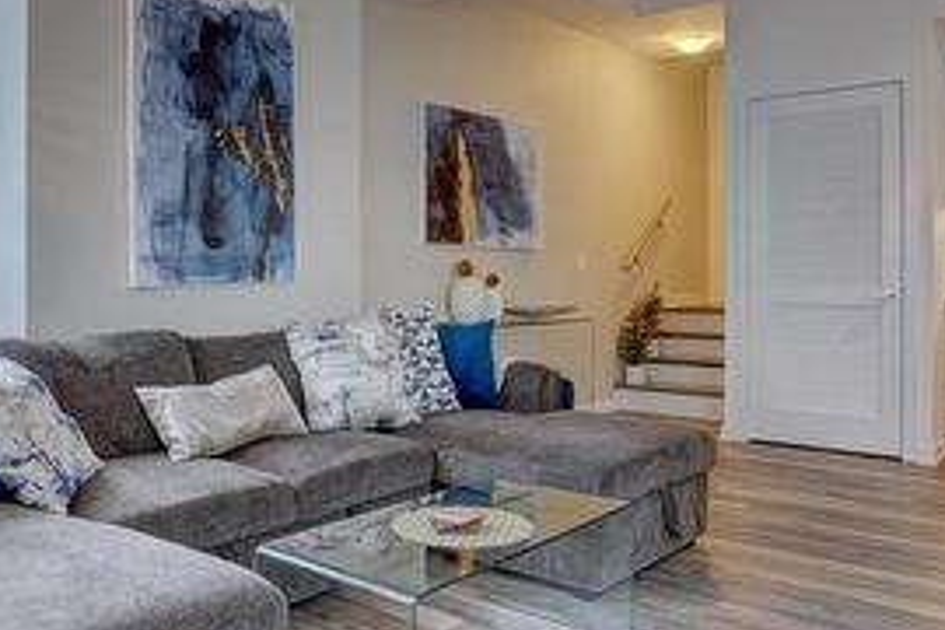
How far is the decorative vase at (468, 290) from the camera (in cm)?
500.2
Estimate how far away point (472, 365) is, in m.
3.963
